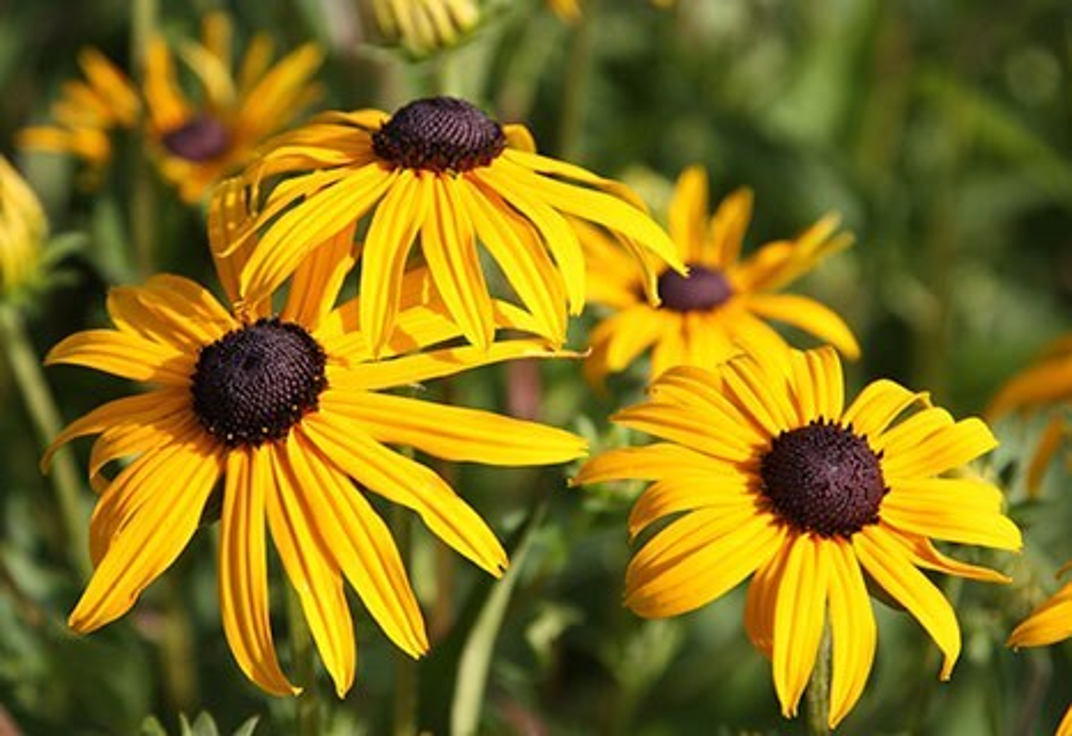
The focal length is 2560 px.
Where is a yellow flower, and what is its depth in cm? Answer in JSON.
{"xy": [284, 451], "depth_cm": 31.2}
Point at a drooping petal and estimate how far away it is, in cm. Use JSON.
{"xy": [454, 431], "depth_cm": 31.1}
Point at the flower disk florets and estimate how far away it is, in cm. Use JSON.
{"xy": [258, 382], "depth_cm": 30.8}
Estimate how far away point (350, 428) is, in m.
0.312
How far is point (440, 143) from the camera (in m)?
0.326
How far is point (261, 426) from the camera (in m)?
0.311
